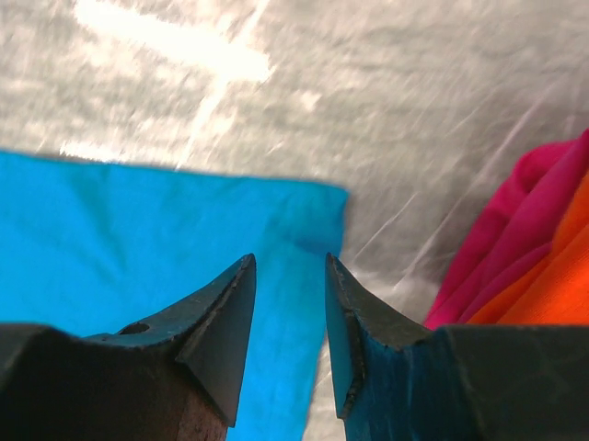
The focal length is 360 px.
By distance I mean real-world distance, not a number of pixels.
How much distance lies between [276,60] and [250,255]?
3.17 inches

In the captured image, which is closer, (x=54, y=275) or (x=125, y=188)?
(x=125, y=188)

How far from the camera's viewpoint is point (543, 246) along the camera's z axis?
0.381 ft

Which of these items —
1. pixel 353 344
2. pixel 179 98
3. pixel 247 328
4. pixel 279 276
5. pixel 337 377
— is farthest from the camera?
pixel 279 276

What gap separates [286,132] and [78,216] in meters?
0.117

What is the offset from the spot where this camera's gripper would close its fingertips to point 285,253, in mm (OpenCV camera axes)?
(-2, -2, 27)

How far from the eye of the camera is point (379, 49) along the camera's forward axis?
0.459ft

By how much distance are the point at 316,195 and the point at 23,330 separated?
5.34 inches

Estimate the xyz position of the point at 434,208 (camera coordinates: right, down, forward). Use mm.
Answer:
(58, -5, 159)

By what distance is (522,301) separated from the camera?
0.115 meters

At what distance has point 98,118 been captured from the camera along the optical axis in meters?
0.165

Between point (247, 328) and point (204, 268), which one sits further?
point (204, 268)

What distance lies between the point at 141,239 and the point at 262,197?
69 millimetres

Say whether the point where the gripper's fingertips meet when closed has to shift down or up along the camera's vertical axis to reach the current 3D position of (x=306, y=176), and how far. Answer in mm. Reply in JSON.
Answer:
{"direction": "up", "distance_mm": 37}

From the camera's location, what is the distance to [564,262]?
103 millimetres

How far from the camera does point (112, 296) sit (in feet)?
0.650

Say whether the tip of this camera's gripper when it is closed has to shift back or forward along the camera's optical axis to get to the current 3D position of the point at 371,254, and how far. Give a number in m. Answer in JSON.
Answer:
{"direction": "forward", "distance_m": 0.022}

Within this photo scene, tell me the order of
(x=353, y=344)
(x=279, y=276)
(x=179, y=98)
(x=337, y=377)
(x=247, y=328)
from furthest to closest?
(x=279, y=276)
(x=179, y=98)
(x=247, y=328)
(x=337, y=377)
(x=353, y=344)

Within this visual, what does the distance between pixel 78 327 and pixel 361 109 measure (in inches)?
7.84

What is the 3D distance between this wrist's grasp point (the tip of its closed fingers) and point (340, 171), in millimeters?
46

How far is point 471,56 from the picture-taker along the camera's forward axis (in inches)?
5.37

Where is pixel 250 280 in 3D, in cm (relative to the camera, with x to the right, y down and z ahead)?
(-2.0, 2.4, 13.9)

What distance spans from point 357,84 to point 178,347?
0.398ft

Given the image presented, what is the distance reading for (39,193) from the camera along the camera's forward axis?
18.2 cm

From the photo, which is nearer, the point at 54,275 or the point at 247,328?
the point at 247,328

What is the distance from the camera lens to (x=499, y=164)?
0.488ft

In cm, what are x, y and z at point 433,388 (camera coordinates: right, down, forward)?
(1.3, 1.7, 3.7)
